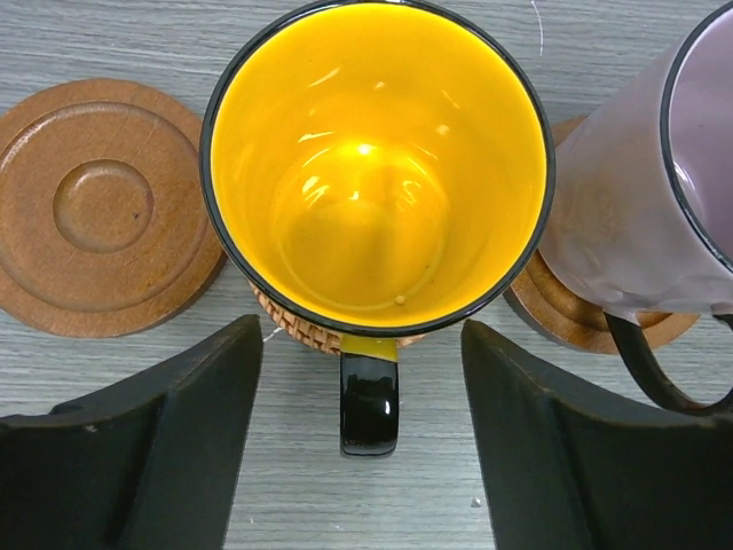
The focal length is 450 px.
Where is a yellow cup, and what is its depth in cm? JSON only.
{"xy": [378, 88], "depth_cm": 13.7}
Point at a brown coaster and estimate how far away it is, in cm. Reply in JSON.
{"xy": [110, 246], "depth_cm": 18.7}
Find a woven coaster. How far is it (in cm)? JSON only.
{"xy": [329, 344], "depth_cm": 18.9}
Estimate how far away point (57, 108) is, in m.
0.186
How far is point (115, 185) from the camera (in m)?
0.190
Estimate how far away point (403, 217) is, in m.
0.184
